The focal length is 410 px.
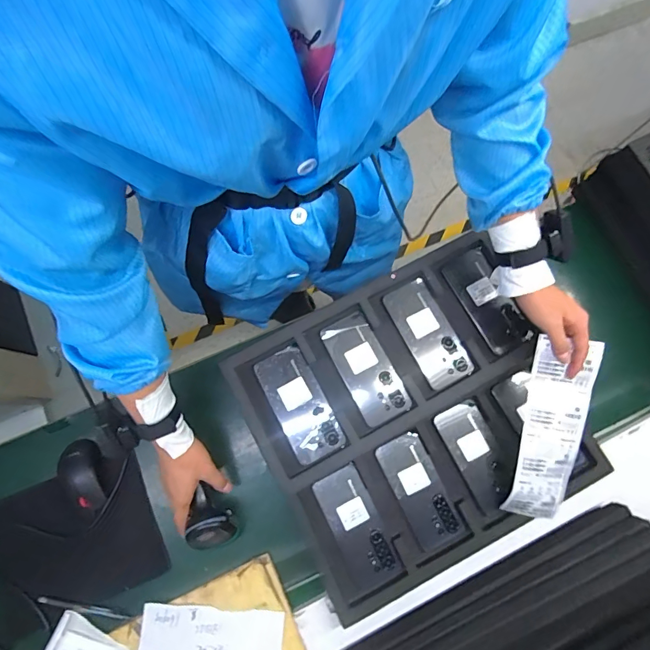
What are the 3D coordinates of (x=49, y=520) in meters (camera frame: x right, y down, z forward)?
(-0.419, 0.298, 0.622)

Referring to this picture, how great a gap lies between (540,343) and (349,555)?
1.399 ft

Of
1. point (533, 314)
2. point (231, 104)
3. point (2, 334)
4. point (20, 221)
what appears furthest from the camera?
point (2, 334)

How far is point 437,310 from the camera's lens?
651 mm

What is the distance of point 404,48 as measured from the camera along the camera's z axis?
26.4 cm

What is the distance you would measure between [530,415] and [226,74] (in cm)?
57.0

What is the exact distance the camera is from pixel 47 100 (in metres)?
0.213

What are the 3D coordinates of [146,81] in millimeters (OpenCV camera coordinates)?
(-103, -141, 236)

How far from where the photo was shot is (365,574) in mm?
611

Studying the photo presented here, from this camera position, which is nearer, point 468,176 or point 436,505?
point 468,176

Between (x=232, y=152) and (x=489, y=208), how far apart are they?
35.1 cm

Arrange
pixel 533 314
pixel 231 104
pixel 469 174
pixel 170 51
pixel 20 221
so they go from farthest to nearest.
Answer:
1. pixel 533 314
2. pixel 469 174
3. pixel 20 221
4. pixel 231 104
5. pixel 170 51

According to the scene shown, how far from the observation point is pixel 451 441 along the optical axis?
2.186ft

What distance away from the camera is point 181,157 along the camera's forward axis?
280 millimetres

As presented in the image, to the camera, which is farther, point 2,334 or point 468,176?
point 2,334

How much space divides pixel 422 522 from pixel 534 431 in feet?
0.721

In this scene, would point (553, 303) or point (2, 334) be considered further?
point (2, 334)

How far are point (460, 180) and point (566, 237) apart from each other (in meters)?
0.160

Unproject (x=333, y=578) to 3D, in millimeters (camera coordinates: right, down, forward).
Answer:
(13, 386, 620)

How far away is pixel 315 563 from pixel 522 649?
11.36 inches

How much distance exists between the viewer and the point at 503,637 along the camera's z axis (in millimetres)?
501

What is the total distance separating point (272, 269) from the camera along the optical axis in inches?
22.03

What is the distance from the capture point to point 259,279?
0.589 m
